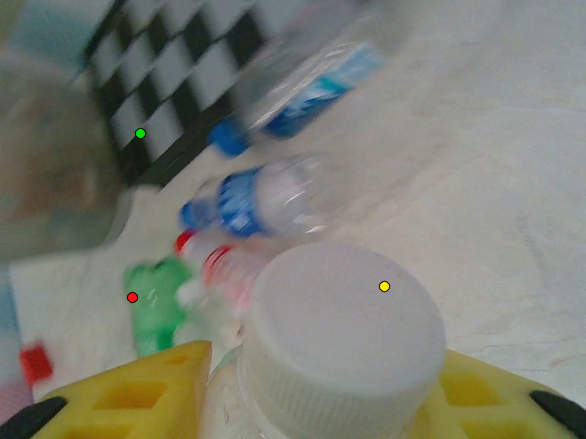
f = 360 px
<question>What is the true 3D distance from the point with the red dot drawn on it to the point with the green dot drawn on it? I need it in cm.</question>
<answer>Roughly 16.2 cm in a straight line.</answer>
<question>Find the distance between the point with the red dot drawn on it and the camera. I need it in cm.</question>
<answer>Estimated at 34.8 cm.</answer>
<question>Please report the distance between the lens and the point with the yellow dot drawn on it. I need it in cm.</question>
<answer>Maybe 6.7 cm.</answer>
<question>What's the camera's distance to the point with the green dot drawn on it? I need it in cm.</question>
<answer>Close to 35.5 cm.</answer>
